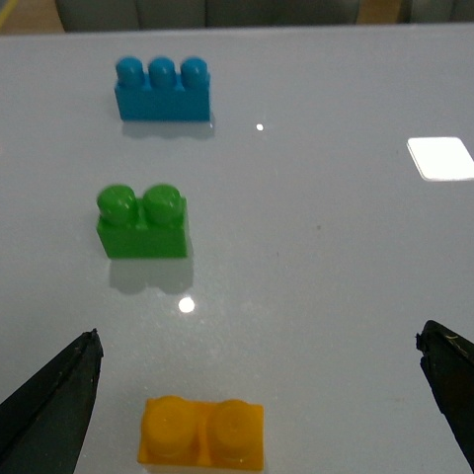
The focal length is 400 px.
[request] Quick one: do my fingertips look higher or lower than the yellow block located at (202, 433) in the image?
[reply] The fingertips are higher in the image.
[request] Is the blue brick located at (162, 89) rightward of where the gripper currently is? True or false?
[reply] False
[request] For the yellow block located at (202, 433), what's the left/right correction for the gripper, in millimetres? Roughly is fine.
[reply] The lateral offset of the yellow block located at (202, 433) from the gripper fingertips is 14 mm left.
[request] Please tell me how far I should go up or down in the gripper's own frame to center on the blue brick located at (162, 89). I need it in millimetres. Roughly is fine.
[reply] In the wrist camera image, the vertical offset of the blue brick located at (162, 89) from the gripper's pointing line is 6 mm up.
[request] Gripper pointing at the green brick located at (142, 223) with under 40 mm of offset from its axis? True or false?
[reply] False
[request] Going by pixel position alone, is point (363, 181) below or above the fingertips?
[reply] In the shot, point (363, 181) is above the fingertips.
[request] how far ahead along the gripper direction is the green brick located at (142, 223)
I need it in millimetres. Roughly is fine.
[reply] The green brick located at (142, 223) lies ahead of the gripper tips, along the gripper axis, by 176 mm.
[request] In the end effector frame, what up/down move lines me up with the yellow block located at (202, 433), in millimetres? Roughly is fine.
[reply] Seen from the wrist camera, the yellow block located at (202, 433) sits off the gripper axis vertically, at 105 mm down.
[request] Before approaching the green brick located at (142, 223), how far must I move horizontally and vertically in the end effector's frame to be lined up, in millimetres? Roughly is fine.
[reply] The sideways and vertical offset from the gripper's axis to the green brick located at (142, 223) is 60 mm left and 61 mm down.
